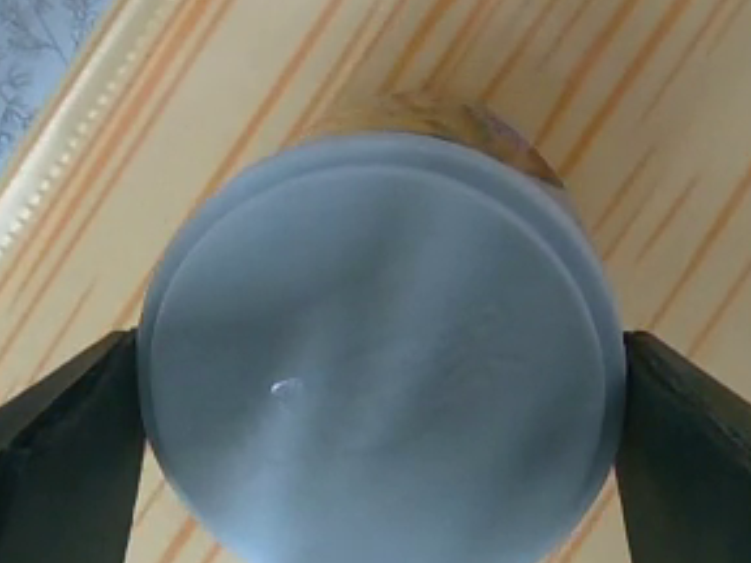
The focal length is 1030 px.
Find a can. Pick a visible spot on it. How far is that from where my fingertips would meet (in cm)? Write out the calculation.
Where the fingertips would meet: at (377, 337), depth ≈ 14.9 cm
Can: at (382, 340), depth ≈ 13.3 cm
Ahead = object depth - fingertip depth = 13.3 - 14.9 = -1.6 cm
Right of the fingertips ≈ 0.1 cm
Down from the fingertips ≈ -0.2 cm
Distance = √(ahead² + right² + down²) = √((-1.6)² + 0.1² + (-0.2)²) = 1.6 cm
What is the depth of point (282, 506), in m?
0.137
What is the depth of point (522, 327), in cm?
13.0
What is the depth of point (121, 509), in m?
0.122
